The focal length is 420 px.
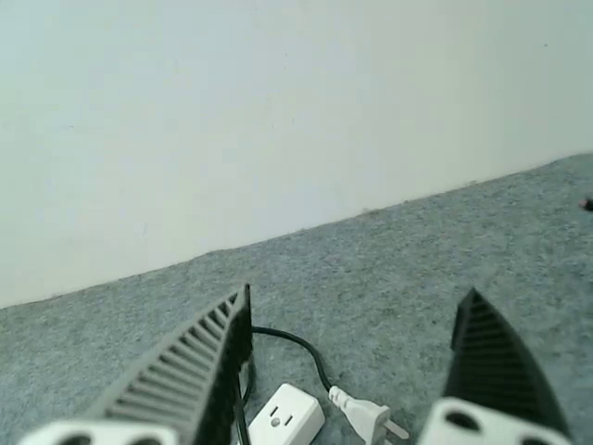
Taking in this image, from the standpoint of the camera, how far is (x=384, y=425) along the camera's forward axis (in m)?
0.237

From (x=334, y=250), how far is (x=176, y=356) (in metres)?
0.341

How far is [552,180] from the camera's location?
440mm

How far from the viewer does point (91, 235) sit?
1.542 ft

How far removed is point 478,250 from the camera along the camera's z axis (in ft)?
1.194

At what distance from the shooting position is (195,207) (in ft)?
1.528

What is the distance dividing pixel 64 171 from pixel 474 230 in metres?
0.412

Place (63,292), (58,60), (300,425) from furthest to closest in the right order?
(63,292) → (58,60) → (300,425)

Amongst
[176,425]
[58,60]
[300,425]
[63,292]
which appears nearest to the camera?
[176,425]

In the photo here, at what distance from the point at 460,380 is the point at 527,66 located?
427mm

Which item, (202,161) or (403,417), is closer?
(403,417)

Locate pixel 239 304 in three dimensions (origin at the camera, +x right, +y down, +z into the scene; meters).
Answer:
(-0.015, 0.022, 0.112)

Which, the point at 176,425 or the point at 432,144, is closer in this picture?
the point at 176,425

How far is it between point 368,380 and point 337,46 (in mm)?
296

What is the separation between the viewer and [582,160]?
45.7 centimetres

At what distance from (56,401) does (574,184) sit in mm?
507

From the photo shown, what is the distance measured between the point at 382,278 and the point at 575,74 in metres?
0.290

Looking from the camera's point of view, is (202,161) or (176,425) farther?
(202,161)

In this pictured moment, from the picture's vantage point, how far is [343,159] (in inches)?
17.89

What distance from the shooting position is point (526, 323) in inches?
11.16

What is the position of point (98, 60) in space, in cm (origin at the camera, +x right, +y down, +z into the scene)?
(-18.2, -15.0, 38.7)

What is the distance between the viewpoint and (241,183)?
1.501ft

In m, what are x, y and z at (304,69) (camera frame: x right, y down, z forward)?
(0.008, -0.149, 0.405)
